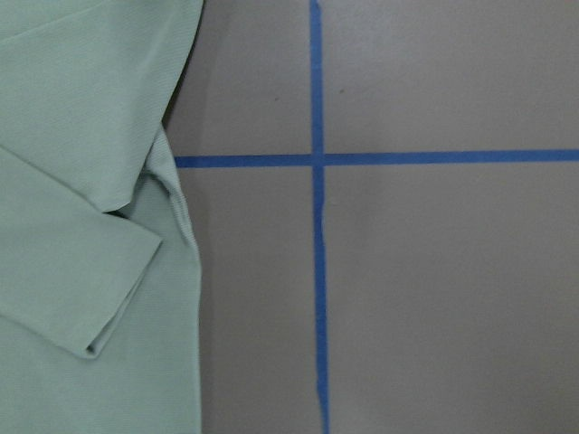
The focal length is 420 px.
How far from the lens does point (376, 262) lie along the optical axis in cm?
33.7

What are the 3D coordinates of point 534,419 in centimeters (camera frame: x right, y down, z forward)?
(19.2, 16.1, 32.8)

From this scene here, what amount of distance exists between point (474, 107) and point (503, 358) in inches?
7.93

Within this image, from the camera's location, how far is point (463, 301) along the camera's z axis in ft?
1.09

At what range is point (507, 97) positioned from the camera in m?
0.33

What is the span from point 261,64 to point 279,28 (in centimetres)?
3.3

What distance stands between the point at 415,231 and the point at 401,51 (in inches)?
5.76

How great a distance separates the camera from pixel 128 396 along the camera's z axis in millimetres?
340

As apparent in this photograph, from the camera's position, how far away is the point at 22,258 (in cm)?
34.4

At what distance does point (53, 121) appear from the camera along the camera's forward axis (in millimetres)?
347

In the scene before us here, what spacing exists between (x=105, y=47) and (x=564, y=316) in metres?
0.43

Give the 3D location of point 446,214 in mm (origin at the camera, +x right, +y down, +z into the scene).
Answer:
(125, -1, 335)

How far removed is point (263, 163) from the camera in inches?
13.44

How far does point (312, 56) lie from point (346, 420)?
0.30 meters

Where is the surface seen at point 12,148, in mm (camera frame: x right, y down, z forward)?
(-233, -56, 349)

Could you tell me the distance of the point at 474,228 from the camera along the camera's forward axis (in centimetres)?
33.4

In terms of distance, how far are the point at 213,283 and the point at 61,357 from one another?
0.14 meters

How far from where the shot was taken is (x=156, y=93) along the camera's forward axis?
337 mm
